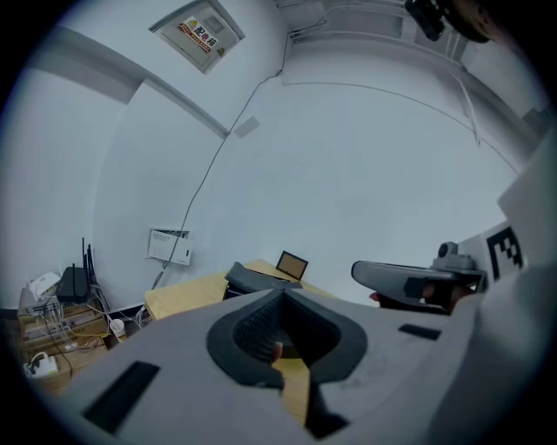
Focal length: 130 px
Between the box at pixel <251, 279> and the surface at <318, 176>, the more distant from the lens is the surface at <318, 176>.
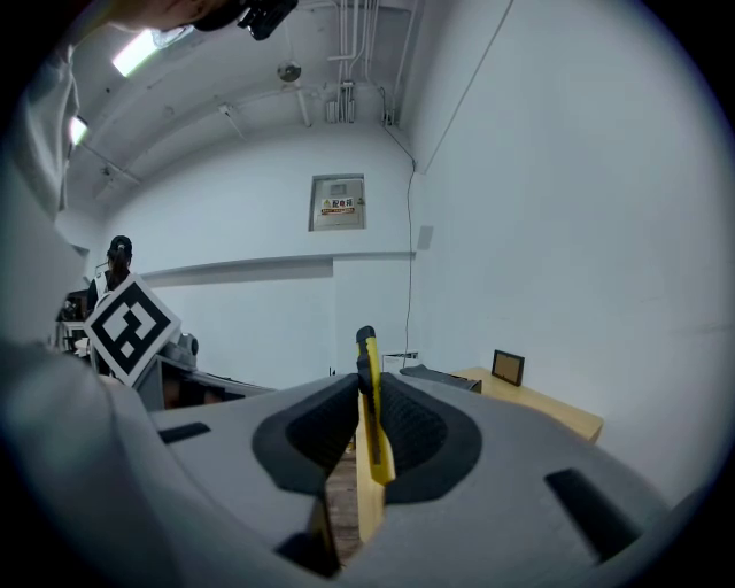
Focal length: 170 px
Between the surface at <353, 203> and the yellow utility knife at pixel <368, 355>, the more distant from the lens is the surface at <353, 203>.
